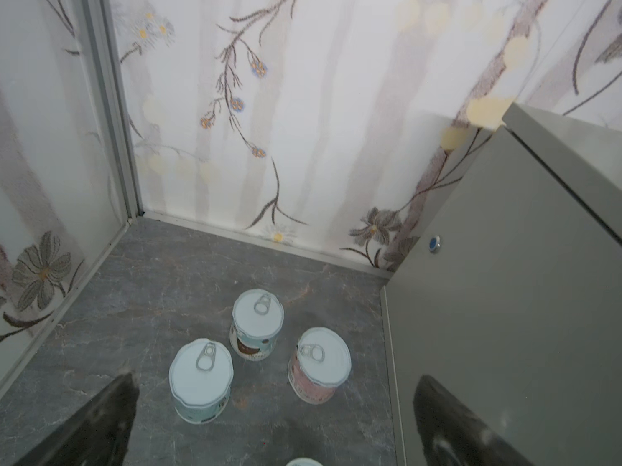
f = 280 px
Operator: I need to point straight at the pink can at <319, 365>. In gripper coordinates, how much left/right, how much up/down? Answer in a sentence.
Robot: In the tool frame, pointing the fingers straight at the pink can at <319, 365> calls for a shift of 6.3 centimetres right and 23.0 centimetres down.
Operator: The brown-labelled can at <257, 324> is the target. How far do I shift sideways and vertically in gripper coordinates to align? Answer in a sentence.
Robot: Aligning the claw with the brown-labelled can at <257, 324> in the end effector's frame takes 1.8 centimetres left and 20.1 centimetres down.
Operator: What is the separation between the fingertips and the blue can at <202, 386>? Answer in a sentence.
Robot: The Euclidean distance from the gripper fingertips to the blue can at <202, 386> is 27.3 centimetres.
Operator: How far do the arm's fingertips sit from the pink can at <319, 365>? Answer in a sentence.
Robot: The gap from the gripper tips to the pink can at <319, 365> is around 30.4 centimetres.
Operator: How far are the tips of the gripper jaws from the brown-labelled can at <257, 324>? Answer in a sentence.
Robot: The distance separating the brown-labelled can at <257, 324> from the fingertips is 30.7 centimetres.
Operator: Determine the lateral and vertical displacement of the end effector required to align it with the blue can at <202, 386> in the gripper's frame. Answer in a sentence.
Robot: To line the gripper up with the blue can at <202, 386> in its own frame, it should move 8.0 centimetres left and 21.3 centimetres down.
